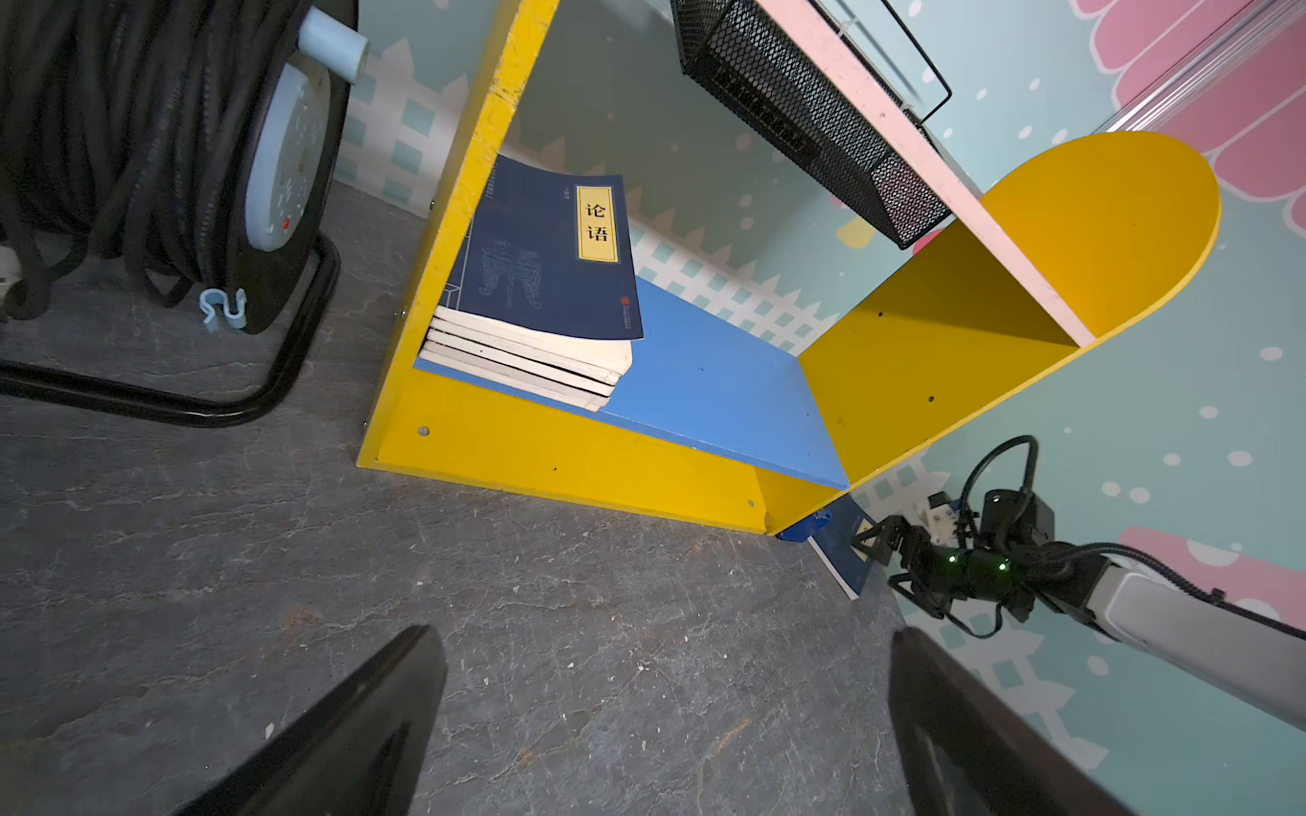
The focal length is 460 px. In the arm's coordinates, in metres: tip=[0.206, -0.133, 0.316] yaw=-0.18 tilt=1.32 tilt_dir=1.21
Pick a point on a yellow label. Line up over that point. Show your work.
Yellow label: pixel (596, 225)
Where the gripper would land: (357, 809)
Error right in the picture ≈ -0.005 m, ignoring height (the point only appears right of the landing spot because of the viewpoint)
Error up in the picture ≈ 0.325 m
Picture right, in the arm's axes = (cos(yaw), sin(yaw)) = (cos(-0.18), sin(-0.18)) = (0.984, -0.179)
Picture up, in the arm's axes = (-sin(yaw), cos(yaw)) = (0.179, 0.984)
Move = error right × picture right + error up × picture up = -0.005 × (0.984, -0.179) + 0.325 × (0.179, 0.984) = (0.053, 0.321) m
Target = tip + move = (0.206, -0.133) + (0.053, 0.321) = (0.259, 0.188) m
Distance to move = √(0.053² + 0.321²) = 0.325 m
Lined up before moving (within 0.02 m)? 0.325 ≥ 0.02, so no
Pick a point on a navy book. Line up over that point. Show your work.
Navy book: pixel (541, 273)
Where the gripper would land: (357, 809)
Error right in the picture ≈ -0.030 m, ignoring height (the point only appears right of the landing spot because of the viewpoint)
Error up in the picture ≈ 0.255 m
Picture right, in the arm's axes = (cos(yaw), sin(yaw)) = (cos(-0.18), sin(-0.18)) = (0.984, -0.179)
Picture up, in the arm's axes = (-sin(yaw), cos(yaw)) = (0.179, 0.984)
Move = error right × picture right + error up × picture up = -0.030 × (0.984, -0.179) + 0.255 × (0.179, 0.984) = (0.016, 0.256) m
Target = tip + move = (0.206, -0.133) + (0.016, 0.256) = (0.222, 0.123) m
Distance to move = √(0.016² + 0.256²) = 0.256 m
Lined up before moving (within 0.02 m)? 0.256 ≥ 0.02, so no
